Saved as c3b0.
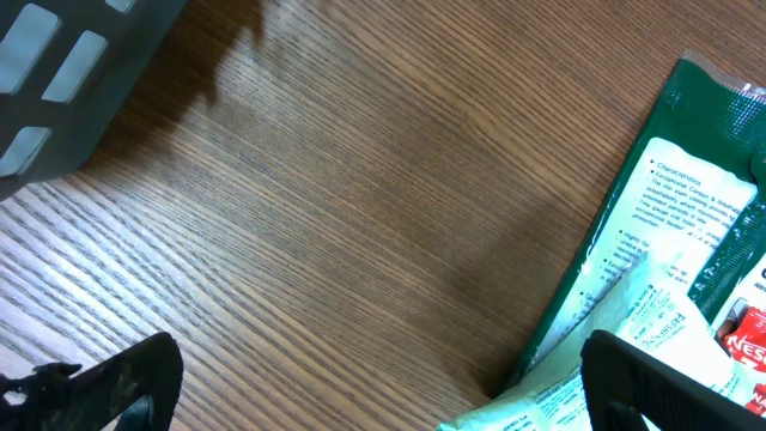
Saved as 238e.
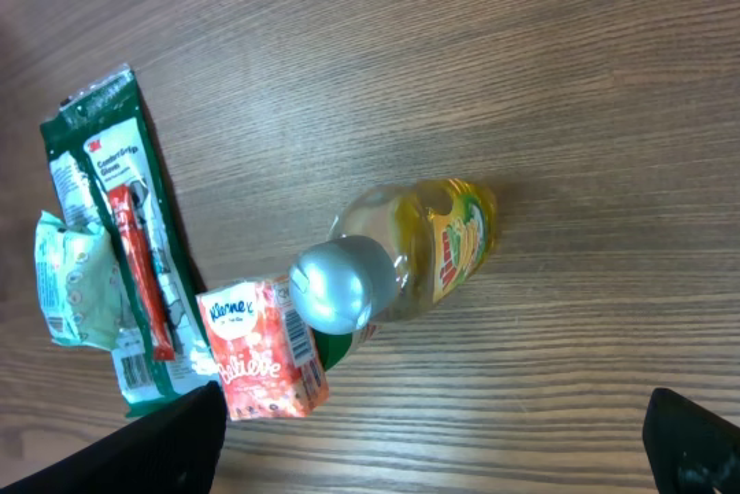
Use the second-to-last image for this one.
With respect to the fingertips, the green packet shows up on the right side of the frame.
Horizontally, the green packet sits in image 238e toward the left.
